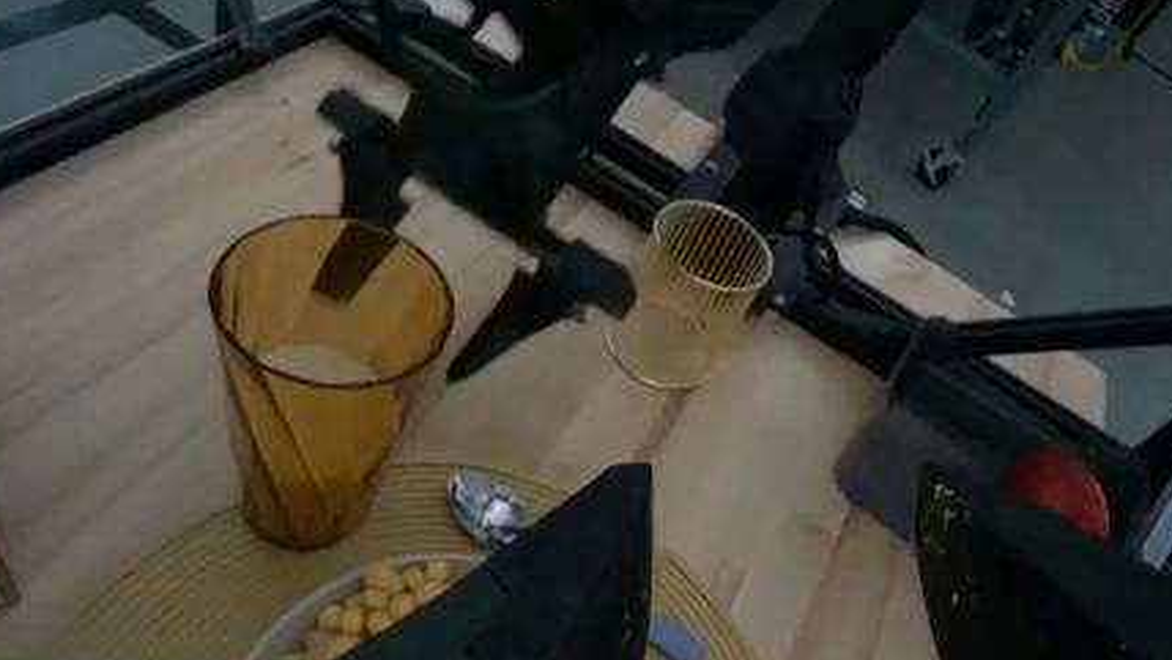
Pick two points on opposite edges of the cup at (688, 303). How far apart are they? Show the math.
True span ≈ 12.9 cm
Edge pixels: (654, 387), (728, 210)
Apparent span = sqrt((728 - 654)^2 + (387 - 210)^2) = 192 px
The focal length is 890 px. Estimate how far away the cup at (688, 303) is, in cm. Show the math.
Depth = focal length * true span / apparent span = 890 * 12.9 / 192 = 59.8 cm
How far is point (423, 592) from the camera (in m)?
0.382
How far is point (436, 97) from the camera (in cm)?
39.0
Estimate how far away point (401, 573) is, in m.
0.385
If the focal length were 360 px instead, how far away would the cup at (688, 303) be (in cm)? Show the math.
Depth = focal length * true span / apparent span = 360 * 12.9 / 192 = 24.2 cm
